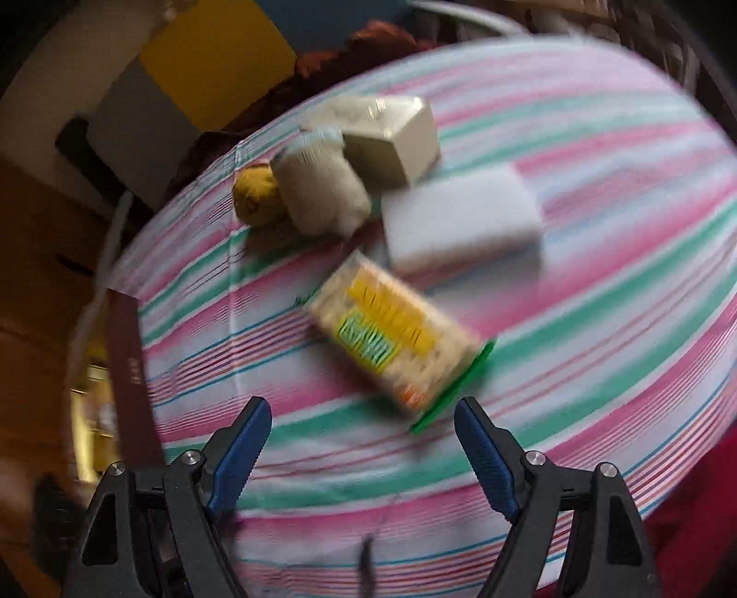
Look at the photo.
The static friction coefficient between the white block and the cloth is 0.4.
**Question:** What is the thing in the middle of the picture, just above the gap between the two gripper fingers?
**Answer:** A packet of food

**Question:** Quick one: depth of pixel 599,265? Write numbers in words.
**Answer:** five inches

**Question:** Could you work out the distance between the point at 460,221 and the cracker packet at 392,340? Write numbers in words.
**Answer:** three inches

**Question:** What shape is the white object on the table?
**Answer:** A rectangular block

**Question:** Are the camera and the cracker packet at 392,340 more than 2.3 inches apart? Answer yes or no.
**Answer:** yes

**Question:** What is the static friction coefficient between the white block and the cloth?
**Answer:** The static friction coefficient between the white block and the cloth is 0.4.

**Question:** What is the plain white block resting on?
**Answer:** The white block is on a striped cloth covering the table.

